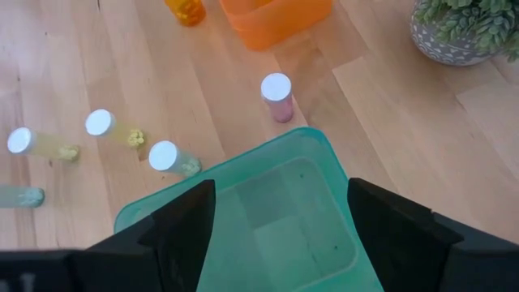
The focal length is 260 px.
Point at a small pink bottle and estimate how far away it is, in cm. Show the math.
Pixel: (276, 84)
Edges: (263, 99), (291, 96)
Span in the image = √((291 - 263)² + (99 - 96)²) = 28 px
Real span ≈ 2.4 cm
Distance from the camera = focal length × real span / span in the image = 260 × 2.4 / 28 = 22.3 cm
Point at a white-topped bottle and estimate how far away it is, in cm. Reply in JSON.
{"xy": [170, 159], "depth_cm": 22.3}
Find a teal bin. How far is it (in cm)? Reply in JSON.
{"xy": [285, 246], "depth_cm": 24.8}
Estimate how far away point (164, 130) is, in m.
0.30
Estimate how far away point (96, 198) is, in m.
0.29
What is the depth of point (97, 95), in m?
0.33
